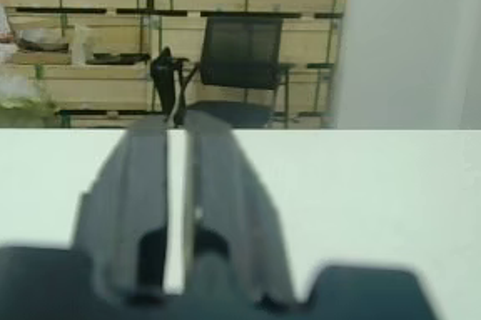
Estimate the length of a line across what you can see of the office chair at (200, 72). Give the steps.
True span: about 68.2 cm
Endpoints: (152, 72), (286, 72)
Span in pixels = 286 - 152 = 134 px
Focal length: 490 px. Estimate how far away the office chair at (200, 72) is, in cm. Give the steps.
Depth = focal length * true span / span in pixels = 490 * 68.2 / 134 = 249.4 cm
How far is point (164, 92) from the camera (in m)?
2.32
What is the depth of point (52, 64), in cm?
252.4
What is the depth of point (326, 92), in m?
2.67
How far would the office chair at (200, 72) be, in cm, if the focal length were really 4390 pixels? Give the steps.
Depth = focal length * true span / span in pixels = 4390 * 68.2 / 134 = 2234.3 cm
